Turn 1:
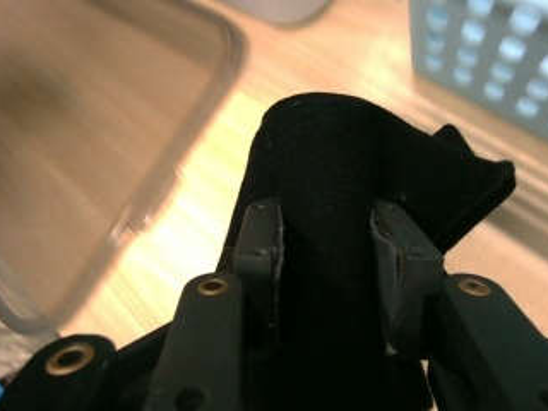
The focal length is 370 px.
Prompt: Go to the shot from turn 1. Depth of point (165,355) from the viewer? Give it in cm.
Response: 5.4 cm

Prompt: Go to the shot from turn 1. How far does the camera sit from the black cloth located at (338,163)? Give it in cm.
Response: 10.6 cm

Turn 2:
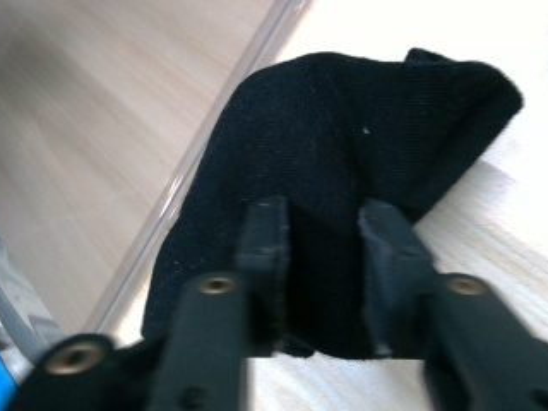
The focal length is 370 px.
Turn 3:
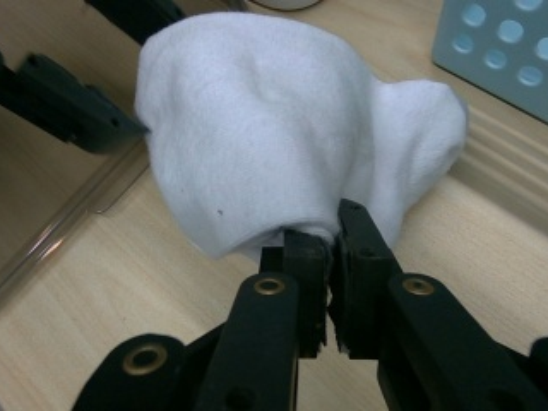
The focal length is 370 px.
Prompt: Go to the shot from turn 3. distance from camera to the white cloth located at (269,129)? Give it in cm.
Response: 8.6 cm

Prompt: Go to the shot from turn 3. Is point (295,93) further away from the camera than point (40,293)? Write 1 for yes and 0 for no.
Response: 0

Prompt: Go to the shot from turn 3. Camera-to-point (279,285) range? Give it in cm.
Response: 7.0 cm

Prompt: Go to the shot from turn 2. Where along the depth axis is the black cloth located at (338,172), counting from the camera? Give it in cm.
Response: 9.7 cm

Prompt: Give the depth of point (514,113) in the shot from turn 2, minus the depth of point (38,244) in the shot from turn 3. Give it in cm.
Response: -8.0 cm

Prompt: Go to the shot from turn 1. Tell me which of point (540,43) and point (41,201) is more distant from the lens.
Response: point (41,201)

